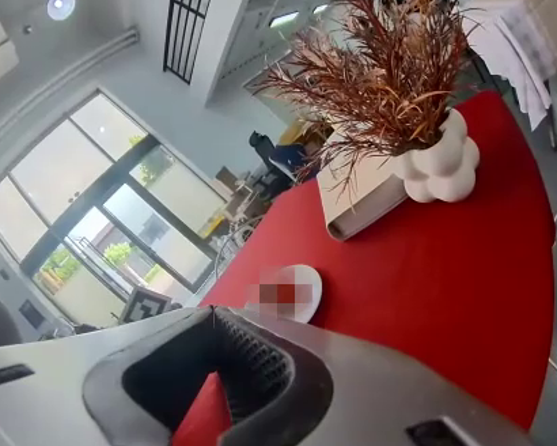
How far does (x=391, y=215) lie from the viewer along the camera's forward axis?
0.968ft

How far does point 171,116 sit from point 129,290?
3.226 meters

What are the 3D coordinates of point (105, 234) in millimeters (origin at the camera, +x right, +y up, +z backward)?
(-2781, -237, -2570)

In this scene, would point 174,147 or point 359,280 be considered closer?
point 359,280

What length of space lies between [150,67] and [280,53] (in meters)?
3.585

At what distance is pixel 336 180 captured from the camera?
1.330 feet

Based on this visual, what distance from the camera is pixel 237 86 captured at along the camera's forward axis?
392.3 centimetres

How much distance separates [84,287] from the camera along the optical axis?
224.5 cm

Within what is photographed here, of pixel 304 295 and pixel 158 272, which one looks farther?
pixel 158 272

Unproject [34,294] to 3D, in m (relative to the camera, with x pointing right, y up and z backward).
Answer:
(-3.448, -1.192, -1.583)

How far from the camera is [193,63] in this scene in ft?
9.371

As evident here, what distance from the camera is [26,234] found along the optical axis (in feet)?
5.674

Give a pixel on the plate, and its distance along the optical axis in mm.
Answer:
(310, 291), 305 mm

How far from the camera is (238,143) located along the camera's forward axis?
372.3 centimetres

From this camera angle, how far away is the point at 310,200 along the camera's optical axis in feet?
1.839

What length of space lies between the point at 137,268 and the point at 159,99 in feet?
10.450

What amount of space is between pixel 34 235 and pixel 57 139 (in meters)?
1.868

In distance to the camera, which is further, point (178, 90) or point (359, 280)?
point (178, 90)
